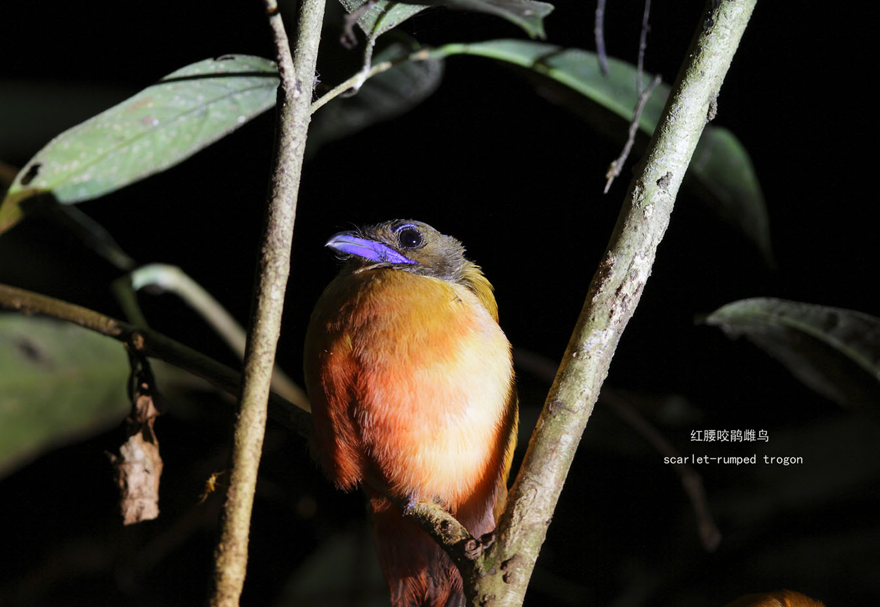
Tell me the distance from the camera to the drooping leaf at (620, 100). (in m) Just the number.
0.299
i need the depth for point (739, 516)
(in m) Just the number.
0.368
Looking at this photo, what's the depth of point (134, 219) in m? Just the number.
0.418
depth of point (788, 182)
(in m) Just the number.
0.376
